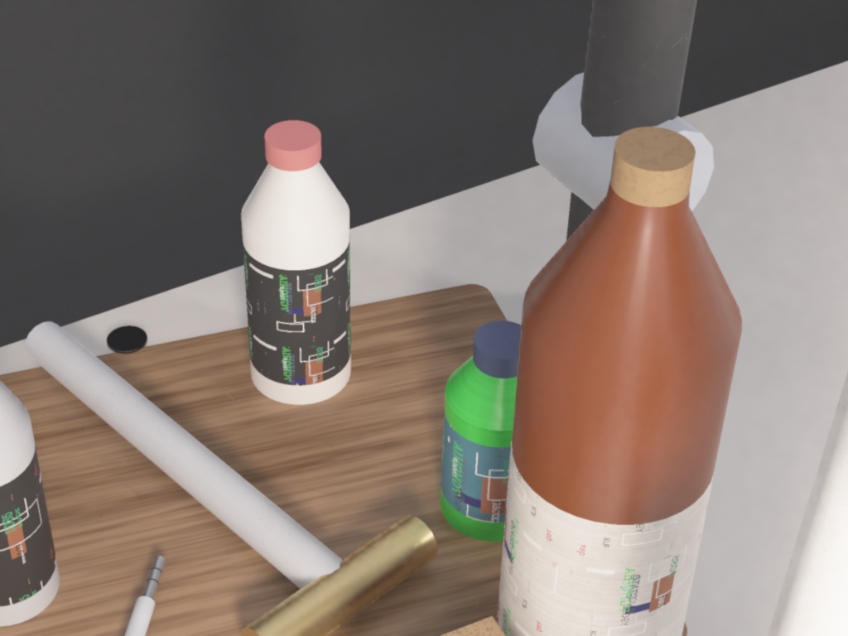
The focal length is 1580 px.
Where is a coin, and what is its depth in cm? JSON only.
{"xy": [127, 339], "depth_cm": 96.9}
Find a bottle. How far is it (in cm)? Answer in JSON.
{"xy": [480, 433], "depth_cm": 80.3}
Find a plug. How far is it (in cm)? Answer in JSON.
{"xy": [146, 600], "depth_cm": 80.2}
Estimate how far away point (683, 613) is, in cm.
72.4
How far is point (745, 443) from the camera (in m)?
0.92
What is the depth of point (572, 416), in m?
0.62
